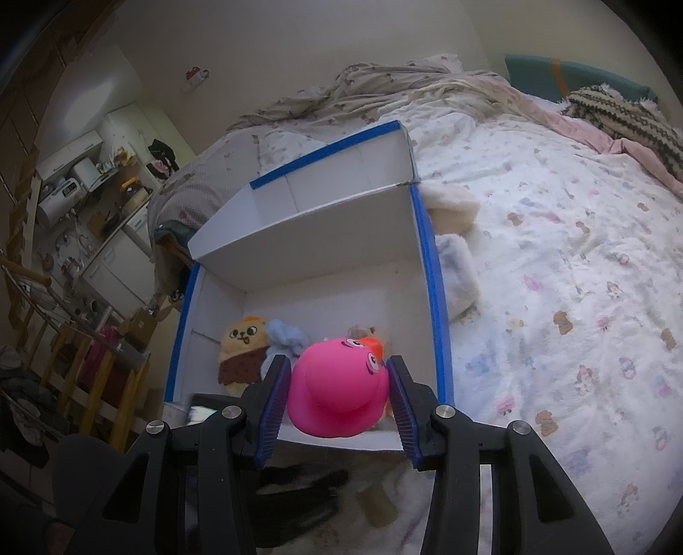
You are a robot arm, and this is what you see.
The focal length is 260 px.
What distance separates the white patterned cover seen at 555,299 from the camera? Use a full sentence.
The camera is separated from the white patterned cover seen at 555,299 by 0.23 m.
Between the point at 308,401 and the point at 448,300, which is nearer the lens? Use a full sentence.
Weighing the point at 448,300 against the point at 308,401 for camera distance, the nearer is the point at 308,401.
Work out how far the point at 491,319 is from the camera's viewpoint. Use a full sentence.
Along the camera's viewing axis, the point at 491,319 is 0.27 m out.
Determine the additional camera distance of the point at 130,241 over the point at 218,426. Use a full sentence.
The depth gap between the point at 218,426 and the farther point at 130,241 is 2.04 m.
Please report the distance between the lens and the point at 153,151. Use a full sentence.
The distance between the lens and the point at 153,151 is 2.32 m.
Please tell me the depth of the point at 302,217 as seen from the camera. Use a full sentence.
The estimated depth of the point at 302,217 from the camera is 0.29 m.
